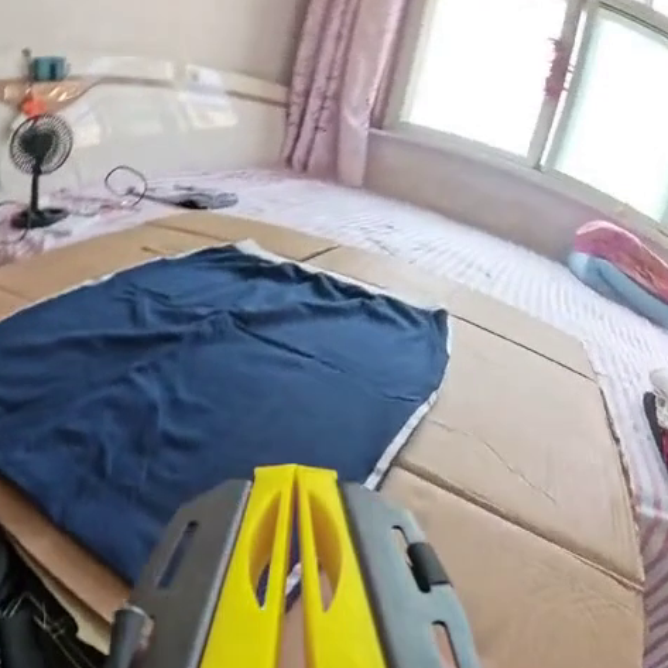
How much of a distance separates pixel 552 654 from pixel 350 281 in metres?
0.71

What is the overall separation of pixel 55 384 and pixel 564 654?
21.72 inches

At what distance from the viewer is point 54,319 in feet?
1.61

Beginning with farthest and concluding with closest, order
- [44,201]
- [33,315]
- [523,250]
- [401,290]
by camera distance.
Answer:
[523,250]
[44,201]
[401,290]
[33,315]

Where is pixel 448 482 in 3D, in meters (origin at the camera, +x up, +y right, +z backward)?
(-0.134, 0.112, -0.352)

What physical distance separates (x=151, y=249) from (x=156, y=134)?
118.2cm

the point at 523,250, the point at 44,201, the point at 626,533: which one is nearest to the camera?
the point at 626,533

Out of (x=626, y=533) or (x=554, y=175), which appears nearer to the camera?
(x=626, y=533)

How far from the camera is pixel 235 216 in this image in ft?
3.97

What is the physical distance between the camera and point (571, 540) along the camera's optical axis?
12.46 inches

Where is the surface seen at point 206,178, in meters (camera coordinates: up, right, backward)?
(0.765, -0.570, -1.836)

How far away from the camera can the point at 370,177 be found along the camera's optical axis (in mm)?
2551

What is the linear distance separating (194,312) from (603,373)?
0.85 meters

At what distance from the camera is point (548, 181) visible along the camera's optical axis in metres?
2.17

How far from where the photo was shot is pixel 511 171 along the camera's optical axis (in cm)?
222.6

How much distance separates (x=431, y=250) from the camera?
1.42 meters

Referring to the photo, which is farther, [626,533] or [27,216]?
[27,216]

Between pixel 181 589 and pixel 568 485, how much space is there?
459 mm

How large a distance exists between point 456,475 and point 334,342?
25.0 centimetres

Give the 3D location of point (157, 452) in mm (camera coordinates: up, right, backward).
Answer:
(-95, -154, -312)

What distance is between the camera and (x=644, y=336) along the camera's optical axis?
133.1 cm

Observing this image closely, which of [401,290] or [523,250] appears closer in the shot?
[401,290]

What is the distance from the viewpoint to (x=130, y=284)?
61.7cm
